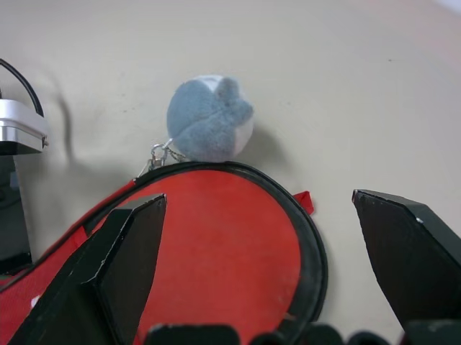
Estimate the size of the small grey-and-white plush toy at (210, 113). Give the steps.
True size: about 6.9 cm
Edges: (210, 75), (210, 161)
Apparent size = 161 - 75 = 86 px
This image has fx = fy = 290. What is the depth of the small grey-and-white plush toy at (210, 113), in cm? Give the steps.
Distance from the camera = focal length * true size / apparent size = 290 * 6.9 / 86 = 23.3 cm
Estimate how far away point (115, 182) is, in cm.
25.4
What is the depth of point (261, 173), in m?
0.252
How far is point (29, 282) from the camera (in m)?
0.190
